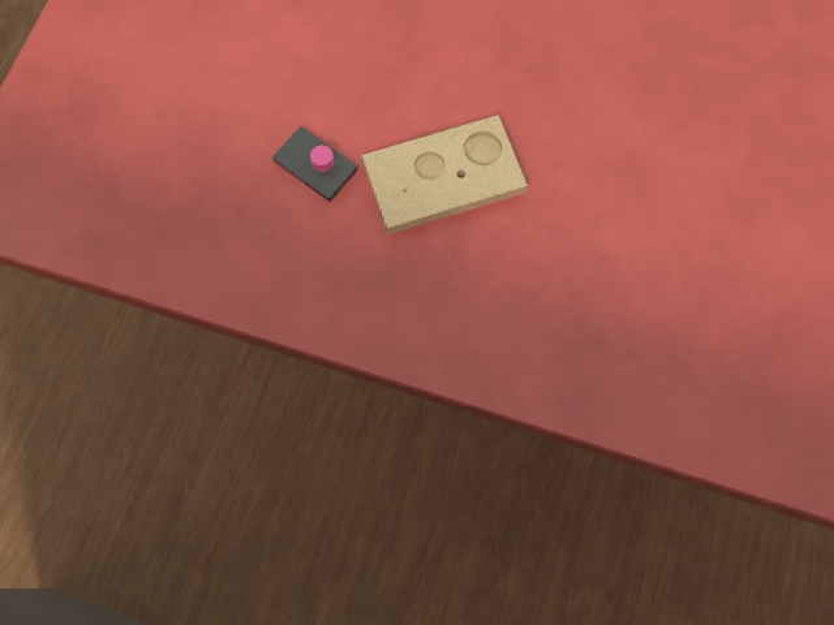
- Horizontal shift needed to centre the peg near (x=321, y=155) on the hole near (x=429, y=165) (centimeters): 9.5
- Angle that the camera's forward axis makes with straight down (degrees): 18
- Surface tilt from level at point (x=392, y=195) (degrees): 0
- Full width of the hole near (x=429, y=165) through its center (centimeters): 2.7
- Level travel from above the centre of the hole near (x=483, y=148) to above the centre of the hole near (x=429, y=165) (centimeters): 5.0
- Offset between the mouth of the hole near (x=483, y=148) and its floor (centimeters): 0.8
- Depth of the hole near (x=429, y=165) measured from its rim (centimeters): 0.6
